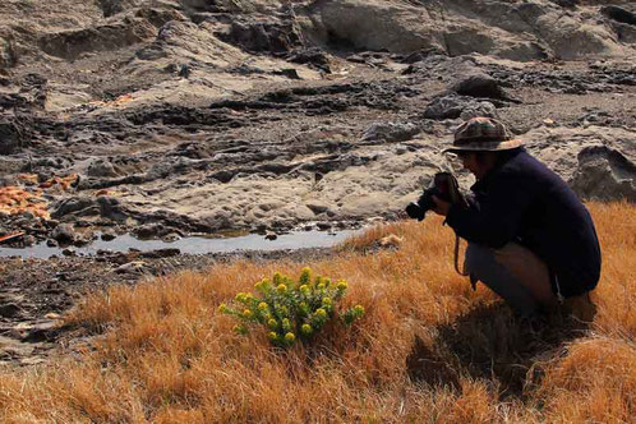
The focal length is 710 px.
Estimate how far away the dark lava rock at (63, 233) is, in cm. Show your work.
Endpoints: (50, 234), (76, 234)
Real size ≈ 35.3 cm
Size in the image = 76 - 50 = 26 px
Depth = focal length × real size / size in the image = 710 × 35.3 / 26 = 964.0 cm
